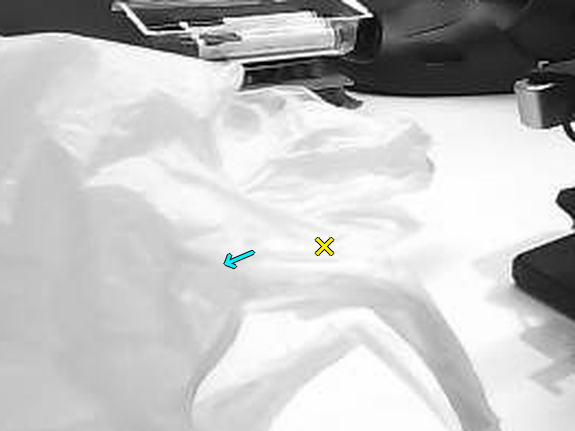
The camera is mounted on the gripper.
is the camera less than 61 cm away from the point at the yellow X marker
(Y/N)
Y

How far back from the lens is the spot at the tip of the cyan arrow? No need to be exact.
29 cm

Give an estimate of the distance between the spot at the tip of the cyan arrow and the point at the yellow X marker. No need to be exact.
3 cm

